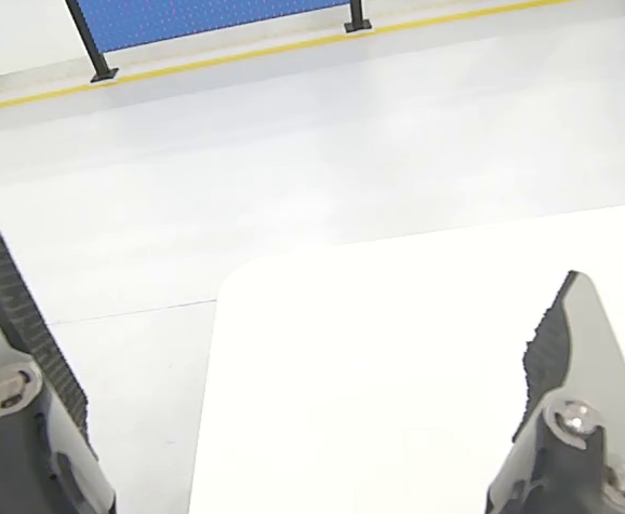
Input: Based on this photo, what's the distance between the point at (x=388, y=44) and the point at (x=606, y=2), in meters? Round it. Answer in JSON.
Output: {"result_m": 1.06}
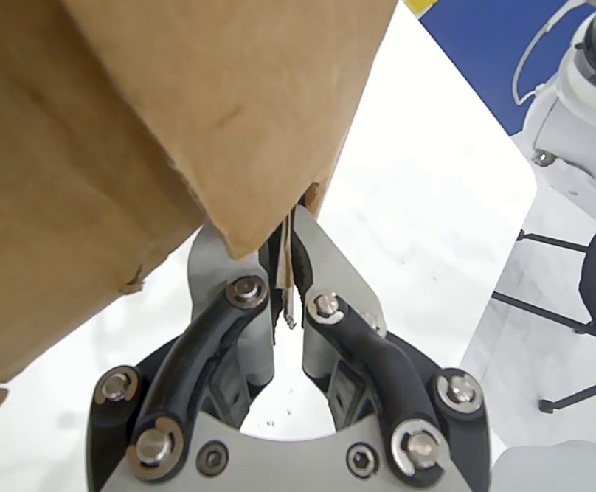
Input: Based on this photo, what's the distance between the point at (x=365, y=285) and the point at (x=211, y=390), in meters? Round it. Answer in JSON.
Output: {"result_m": 0.05}
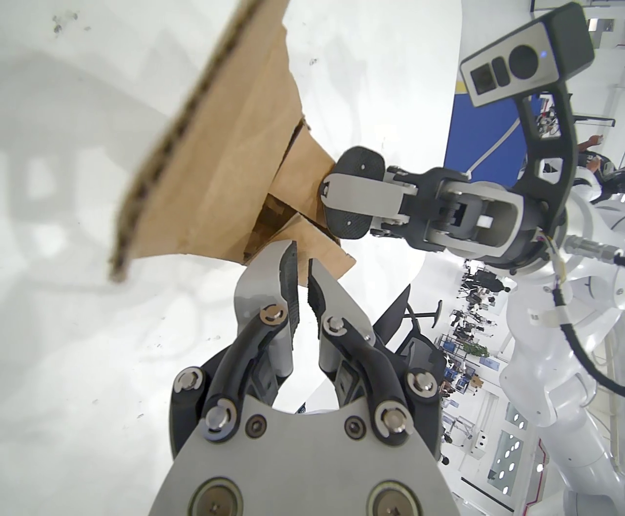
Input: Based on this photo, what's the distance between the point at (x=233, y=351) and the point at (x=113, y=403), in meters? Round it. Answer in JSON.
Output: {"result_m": 0.17}
